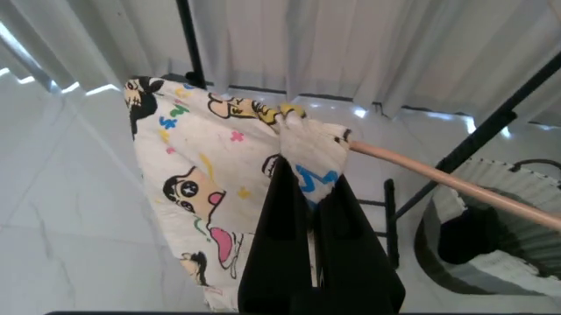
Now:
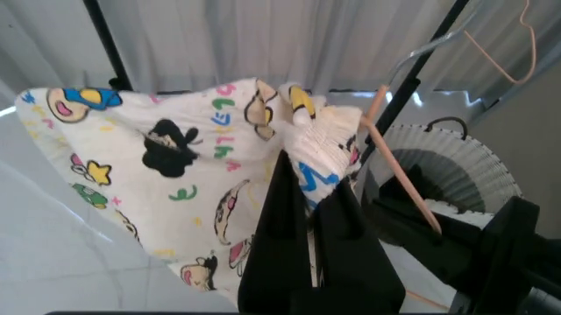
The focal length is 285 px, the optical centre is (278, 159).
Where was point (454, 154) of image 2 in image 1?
[544, 203]
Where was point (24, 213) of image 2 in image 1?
[101, 178]
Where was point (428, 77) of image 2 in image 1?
[525, 108]
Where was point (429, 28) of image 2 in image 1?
[536, 52]
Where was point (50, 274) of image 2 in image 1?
[111, 236]
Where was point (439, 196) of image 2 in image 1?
[514, 247]
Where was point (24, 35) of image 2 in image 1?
[128, 23]
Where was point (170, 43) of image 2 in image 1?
[248, 41]
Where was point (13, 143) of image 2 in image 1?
[103, 116]
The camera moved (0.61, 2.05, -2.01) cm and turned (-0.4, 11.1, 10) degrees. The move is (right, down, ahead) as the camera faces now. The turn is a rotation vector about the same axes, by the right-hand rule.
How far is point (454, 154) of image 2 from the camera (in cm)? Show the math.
Match in image 1: (544, 203)
Lens distortion: small
Corrected for the turn = (544, 203) rotated by (0.4, -11.1, -10) degrees = (458, 159)
Shift in y = 159 - 154 = 5 px, too small to triangulate
Depth by eye ≈ 110.3 cm
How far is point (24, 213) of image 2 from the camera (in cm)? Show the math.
Match in image 1: (101, 178)
Lens distortion: small
Corrected for the turn = (101, 178) rotated by (0.4, -11.1, -10) degrees = (21, 219)
Shift in y = 219 - 213 = 6 px, too small to triangulate
Depth by eye ≈ 114.7 cm
